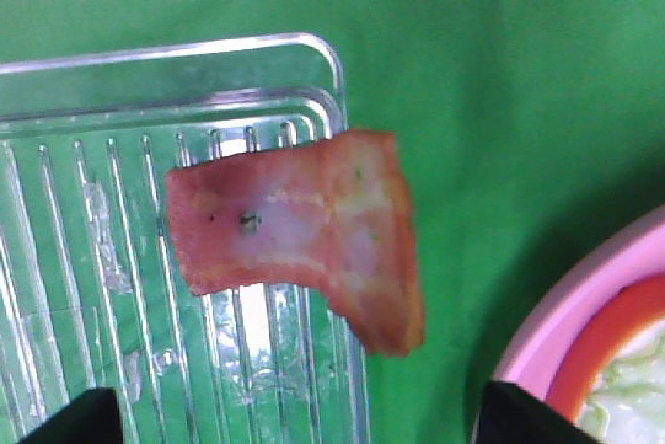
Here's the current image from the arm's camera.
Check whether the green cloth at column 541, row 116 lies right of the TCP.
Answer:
yes
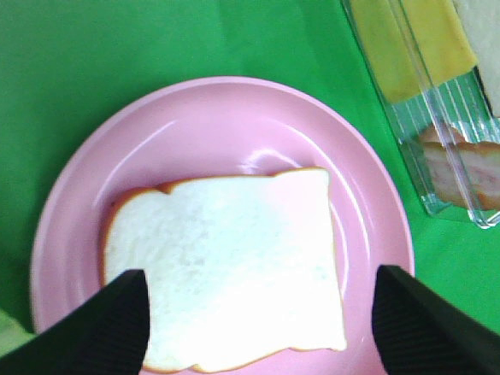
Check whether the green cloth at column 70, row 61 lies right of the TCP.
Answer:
no
